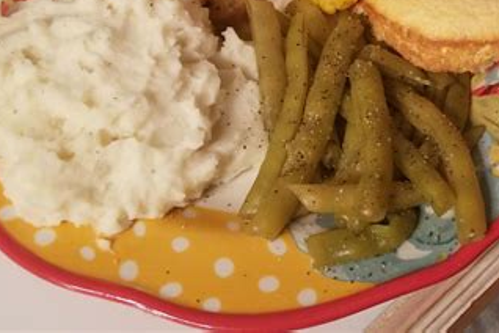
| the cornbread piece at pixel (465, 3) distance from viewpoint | 50 centimetres |
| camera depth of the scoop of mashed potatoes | 46 centimetres |
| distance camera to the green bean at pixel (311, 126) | 48 centimetres |
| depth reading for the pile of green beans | 48 centimetres |
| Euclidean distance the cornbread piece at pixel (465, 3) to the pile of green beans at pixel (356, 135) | 7 centimetres |
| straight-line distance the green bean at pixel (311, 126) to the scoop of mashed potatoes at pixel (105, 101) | 8 centimetres |
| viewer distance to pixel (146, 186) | 46 centimetres |
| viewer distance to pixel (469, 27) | 49 centimetres |
